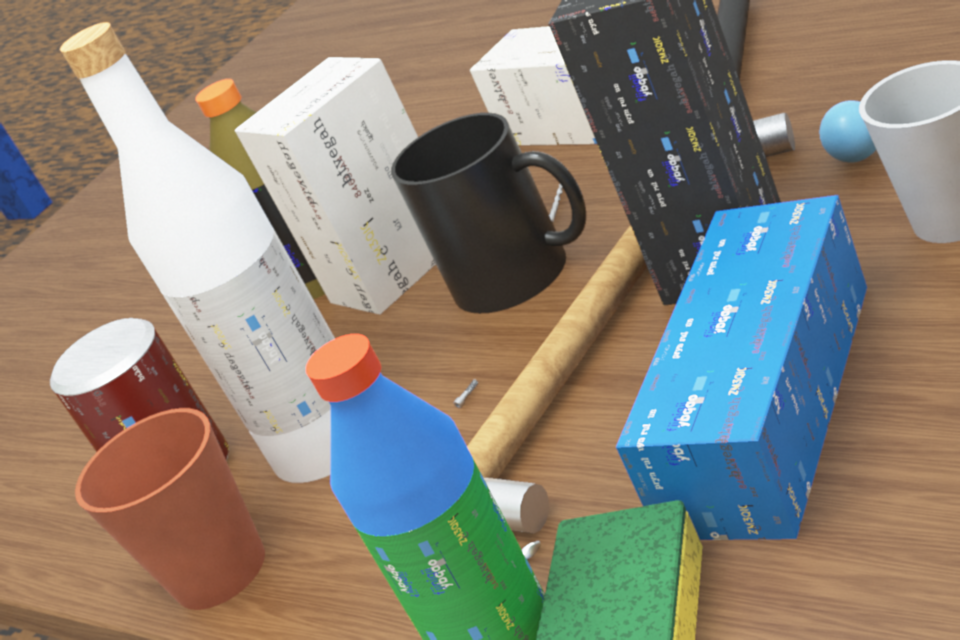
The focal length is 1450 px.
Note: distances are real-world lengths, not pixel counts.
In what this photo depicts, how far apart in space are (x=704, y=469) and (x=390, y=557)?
0.159 metres

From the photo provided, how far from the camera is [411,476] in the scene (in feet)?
2.065

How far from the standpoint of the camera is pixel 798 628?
2.171ft

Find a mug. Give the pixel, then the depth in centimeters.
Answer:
(486, 211), 94.8 centimeters

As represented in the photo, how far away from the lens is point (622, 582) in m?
0.682

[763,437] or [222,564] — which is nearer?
[763,437]

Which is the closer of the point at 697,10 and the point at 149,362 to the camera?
the point at 697,10

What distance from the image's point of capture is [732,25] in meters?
1.151

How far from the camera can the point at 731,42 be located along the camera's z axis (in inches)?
44.41

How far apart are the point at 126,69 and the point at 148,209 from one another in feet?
0.258

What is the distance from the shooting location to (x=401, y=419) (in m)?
0.631

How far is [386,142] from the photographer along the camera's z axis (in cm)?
103.1

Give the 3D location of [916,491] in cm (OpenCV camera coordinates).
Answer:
(21.1, 8.3, 70.1)

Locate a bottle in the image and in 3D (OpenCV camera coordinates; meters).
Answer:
[215,263], at (-0.151, -0.032, 0.830)

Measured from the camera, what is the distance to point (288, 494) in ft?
2.993

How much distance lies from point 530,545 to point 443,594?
0.120m

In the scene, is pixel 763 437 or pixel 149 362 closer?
pixel 763 437

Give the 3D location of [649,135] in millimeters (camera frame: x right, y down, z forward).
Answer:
(98, -107, 839)

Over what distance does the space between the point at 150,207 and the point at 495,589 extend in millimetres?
308
